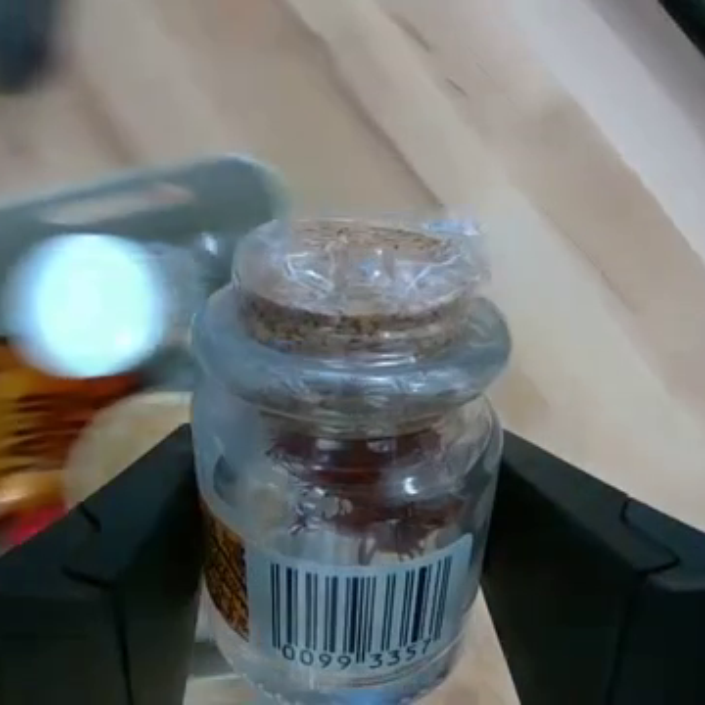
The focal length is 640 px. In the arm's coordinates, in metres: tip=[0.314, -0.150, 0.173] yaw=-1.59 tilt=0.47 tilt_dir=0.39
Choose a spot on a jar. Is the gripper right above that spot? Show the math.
Jar: at (351, 335)
Spot straight below the gripper: (344, 457)
Error right in the picture ≈ 0.006 m
Error up in the picture ≈ 0.017 m
Picture right, in the arm's axes = (cos(yaw), sin(yaw)) = (cos(-1.59), sin(-1.59)) = (-0.019, -1.000)
Picture up, in the arm's axes = (-sin(yaw), cos(yaw)) = (1.000, -0.019)
Move = error right × picture right + error up × picture up = 0.006 × (-0.019, -1.000) + 0.017 × (1.000, -0.019) = (0.017, -0.006) m
Goal = tip + move = (0.314, -0.150) + (0.017, -0.006) = (0.331, -0.156) m
Distance to move = √(0.017² + (-0.006)²) = 0.018 m
Lined up (within 0.02 m)? 0.018 < 0.02, so yes
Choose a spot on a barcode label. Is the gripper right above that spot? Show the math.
Barcode label: at (363, 617)
Spot straight below the gripper: (344, 457)
Error right in the picture ≈ 0.006 m
Error up in the picture ≈ -0.016 m
Picture right, in the arm's axes = (cos(yaw), sin(yaw)) = (cos(-1.59), sin(-1.59)) = (-0.019, -1.000)
Picture up, in the arm's axes = (-sin(yaw), cos(yaw)) = (1.000, -0.019)
Move = error right × picture right + error up × picture up = 0.006 × (-0.019, -1.000) + (-0.016) × (1.000, -0.019) = (-0.016, -0.006) m
Goal = tip + move = (0.314, -0.150) + (-0.016, -0.006) = (0.298, -0.156) m
Distance to move = √((-0.016)² + (-0.006)²) = 0.017 m
Lined up (within 0.02 m)? 0.017 < 0.02, so yes
